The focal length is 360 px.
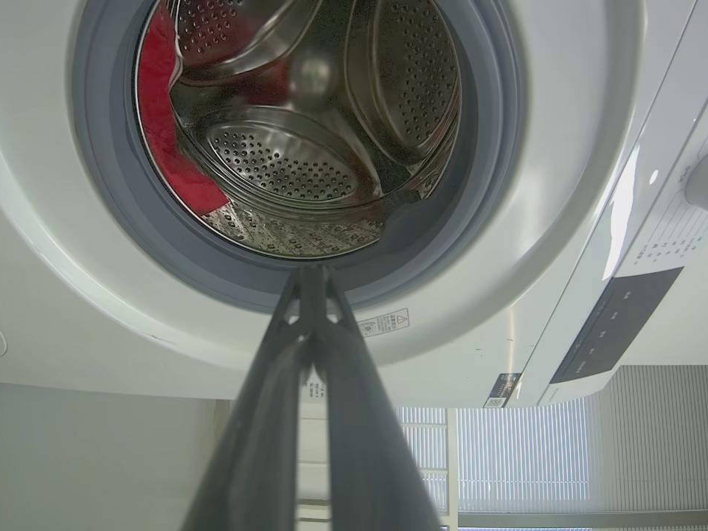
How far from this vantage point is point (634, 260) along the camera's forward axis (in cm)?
34.5

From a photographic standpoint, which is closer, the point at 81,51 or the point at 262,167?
the point at 81,51

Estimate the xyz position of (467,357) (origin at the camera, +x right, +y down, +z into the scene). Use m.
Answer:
(0.120, 0.098, 0.402)

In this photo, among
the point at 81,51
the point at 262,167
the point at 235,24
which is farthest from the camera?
the point at 262,167

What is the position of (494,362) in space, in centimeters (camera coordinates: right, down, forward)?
(15.0, 10.5, 40.9)

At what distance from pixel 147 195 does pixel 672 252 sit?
49.6 cm

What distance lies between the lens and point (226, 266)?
0.377m

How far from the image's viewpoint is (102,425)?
0.756 meters

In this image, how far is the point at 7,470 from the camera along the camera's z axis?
0.510 meters

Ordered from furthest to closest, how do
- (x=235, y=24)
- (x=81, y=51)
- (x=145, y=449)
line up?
(x=145, y=449) → (x=235, y=24) → (x=81, y=51)

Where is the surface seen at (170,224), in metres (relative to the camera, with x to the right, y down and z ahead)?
(-0.186, -0.041, 0.351)

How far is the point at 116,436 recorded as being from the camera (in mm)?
812

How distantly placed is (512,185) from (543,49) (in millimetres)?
99

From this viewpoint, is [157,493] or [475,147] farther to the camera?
[157,493]

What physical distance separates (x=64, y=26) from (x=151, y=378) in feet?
1.190

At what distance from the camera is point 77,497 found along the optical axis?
2.217 ft

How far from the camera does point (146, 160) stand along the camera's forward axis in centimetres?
35.6

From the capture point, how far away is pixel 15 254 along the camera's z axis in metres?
0.305

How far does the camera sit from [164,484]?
1059mm

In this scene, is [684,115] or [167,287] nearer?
[684,115]

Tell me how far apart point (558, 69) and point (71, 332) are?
0.512 meters

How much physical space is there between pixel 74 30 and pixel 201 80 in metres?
0.410

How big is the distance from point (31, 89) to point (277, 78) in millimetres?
417
